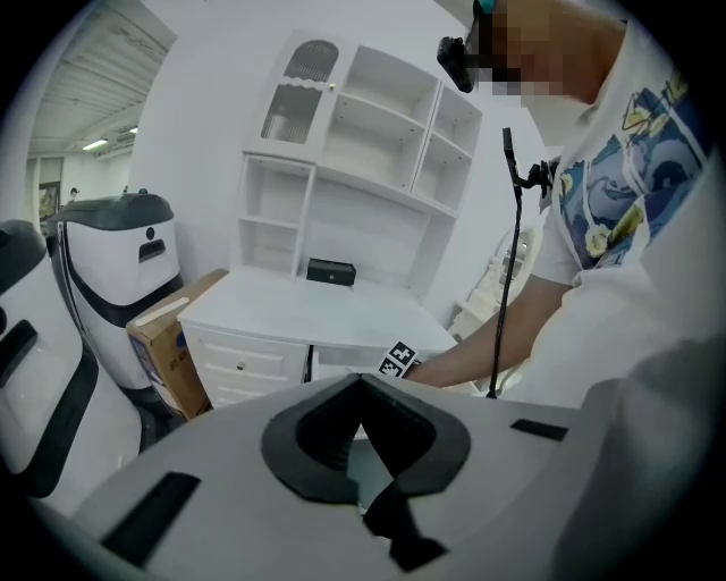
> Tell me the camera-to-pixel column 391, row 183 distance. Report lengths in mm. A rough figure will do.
Close to 787 mm.
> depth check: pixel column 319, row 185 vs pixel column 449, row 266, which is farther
That would be pixel column 449, row 266.
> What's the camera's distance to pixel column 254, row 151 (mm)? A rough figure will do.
About 442 mm from the camera.
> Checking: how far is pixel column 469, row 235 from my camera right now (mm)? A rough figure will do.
Approximately 957 mm.
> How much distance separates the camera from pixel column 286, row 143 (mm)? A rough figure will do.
It's about 458 mm away.
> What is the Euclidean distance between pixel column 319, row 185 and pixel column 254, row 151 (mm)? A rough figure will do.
About 339 mm apart.
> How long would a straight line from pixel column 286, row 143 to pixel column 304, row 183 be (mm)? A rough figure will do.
It's about 253 mm.
